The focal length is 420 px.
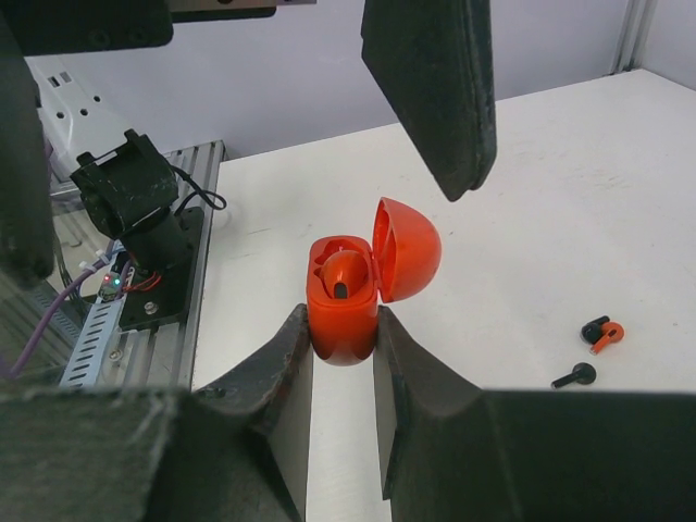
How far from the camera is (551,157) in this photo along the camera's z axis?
0.531 m

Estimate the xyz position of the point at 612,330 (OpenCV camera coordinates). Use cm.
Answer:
(20.4, 5.1, 32.6)

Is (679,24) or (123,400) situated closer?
(123,400)

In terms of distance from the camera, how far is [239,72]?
2.177 feet

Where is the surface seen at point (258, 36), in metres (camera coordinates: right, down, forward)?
(-0.138, -0.343, 0.634)

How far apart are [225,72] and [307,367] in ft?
2.172

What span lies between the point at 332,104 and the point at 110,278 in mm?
446

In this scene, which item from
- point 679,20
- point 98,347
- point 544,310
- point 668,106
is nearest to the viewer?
point 544,310

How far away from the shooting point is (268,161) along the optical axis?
64.2cm

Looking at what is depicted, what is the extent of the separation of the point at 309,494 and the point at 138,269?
31.7cm

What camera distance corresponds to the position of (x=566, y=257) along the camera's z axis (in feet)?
1.318

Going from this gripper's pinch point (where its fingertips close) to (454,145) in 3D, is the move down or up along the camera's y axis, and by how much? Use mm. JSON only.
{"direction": "up", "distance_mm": 46}

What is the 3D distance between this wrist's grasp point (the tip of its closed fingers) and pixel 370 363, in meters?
0.210

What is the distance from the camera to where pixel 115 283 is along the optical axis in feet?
1.573

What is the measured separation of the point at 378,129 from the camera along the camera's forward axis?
66.2 cm

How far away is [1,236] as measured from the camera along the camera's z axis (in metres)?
0.065

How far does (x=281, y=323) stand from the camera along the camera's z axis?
0.396 metres

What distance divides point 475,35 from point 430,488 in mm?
89

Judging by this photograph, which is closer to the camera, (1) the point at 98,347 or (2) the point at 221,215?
(1) the point at 98,347

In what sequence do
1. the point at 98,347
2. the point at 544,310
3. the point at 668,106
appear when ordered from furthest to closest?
the point at 668,106 → the point at 98,347 → the point at 544,310

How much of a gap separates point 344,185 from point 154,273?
10.02 inches

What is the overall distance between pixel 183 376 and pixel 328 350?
0.296 metres

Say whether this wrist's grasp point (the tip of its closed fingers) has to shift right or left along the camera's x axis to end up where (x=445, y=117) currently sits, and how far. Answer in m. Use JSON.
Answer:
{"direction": "right", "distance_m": 0.024}

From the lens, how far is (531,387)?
1.022ft

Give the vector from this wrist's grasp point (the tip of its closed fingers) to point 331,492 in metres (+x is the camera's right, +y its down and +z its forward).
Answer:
(-0.011, 0.134, 0.130)

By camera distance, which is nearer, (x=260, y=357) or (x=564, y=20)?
(x=260, y=357)

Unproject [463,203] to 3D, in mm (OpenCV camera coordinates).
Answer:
(131, -69, 487)
